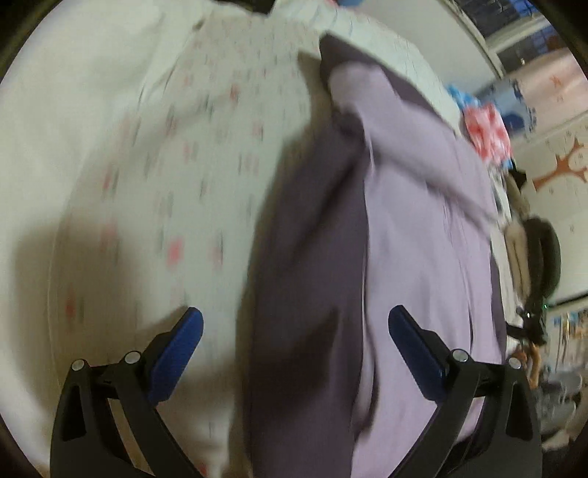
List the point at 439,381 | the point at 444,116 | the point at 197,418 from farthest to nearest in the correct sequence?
1. the point at 444,116
2. the point at 197,418
3. the point at 439,381

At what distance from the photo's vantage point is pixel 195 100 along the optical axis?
0.14 metres

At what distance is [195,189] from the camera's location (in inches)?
5.12

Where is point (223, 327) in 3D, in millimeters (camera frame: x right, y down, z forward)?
(-40, 45, 118)

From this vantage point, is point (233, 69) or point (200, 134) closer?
point (200, 134)

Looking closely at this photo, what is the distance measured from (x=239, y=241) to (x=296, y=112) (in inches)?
6.44

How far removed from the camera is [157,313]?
0.333ft

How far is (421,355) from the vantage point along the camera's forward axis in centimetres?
7.3

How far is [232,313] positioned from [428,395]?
0.352 feet

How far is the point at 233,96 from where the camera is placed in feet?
0.56

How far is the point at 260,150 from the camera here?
0.17 meters

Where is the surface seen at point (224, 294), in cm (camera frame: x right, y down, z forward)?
(-4.0, 2.7, 12.3)

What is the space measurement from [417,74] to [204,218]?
843mm

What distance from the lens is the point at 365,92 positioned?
213 mm

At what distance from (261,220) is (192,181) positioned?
54 millimetres

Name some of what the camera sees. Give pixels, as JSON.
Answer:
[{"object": "bed", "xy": [129, 165]}, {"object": "garment", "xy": [404, 238]}]

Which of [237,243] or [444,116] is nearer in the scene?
[237,243]

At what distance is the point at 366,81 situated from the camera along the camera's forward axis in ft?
0.70
